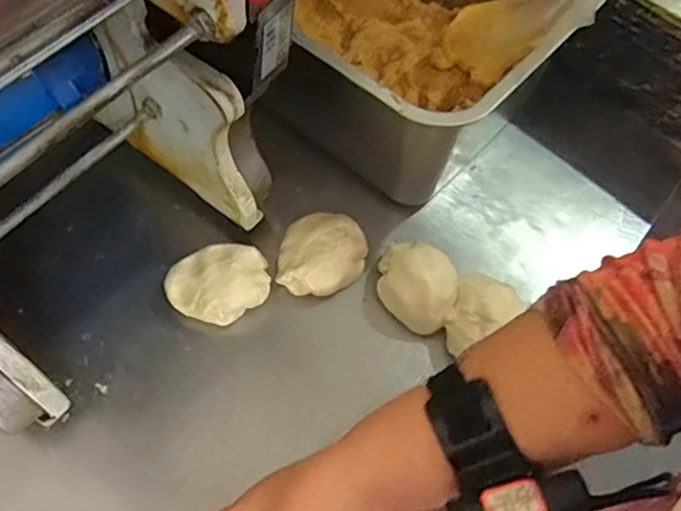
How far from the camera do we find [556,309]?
0.323m

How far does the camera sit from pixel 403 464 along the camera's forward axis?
329 mm

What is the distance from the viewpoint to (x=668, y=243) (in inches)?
12.44

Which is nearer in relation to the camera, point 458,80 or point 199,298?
point 199,298

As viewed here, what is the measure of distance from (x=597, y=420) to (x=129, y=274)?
15.36 inches

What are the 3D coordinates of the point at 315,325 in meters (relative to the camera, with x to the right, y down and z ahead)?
(-0.022, 0.060, 0.524)

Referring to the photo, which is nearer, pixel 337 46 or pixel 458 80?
pixel 458 80

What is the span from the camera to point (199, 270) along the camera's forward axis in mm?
504

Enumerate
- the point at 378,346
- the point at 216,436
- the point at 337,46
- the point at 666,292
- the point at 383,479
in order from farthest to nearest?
the point at 337,46 → the point at 378,346 → the point at 216,436 → the point at 383,479 → the point at 666,292

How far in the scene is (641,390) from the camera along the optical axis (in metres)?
0.306

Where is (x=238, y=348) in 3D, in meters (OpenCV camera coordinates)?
(-0.086, 0.078, 0.509)

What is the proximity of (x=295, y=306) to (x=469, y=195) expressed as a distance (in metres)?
0.206

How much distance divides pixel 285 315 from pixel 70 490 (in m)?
0.211

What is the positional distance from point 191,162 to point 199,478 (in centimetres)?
24.9

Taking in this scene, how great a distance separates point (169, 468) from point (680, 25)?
57.7 cm

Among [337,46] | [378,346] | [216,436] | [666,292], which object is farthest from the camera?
[337,46]

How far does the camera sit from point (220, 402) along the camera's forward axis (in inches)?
19.11

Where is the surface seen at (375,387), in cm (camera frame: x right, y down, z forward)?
(2.8, 10.8, 50.2)

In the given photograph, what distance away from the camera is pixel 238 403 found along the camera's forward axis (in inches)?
19.20

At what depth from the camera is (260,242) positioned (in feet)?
1.896

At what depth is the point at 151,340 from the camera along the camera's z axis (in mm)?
505

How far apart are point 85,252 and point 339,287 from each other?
23.1 centimetres

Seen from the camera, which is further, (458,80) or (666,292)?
(458,80)
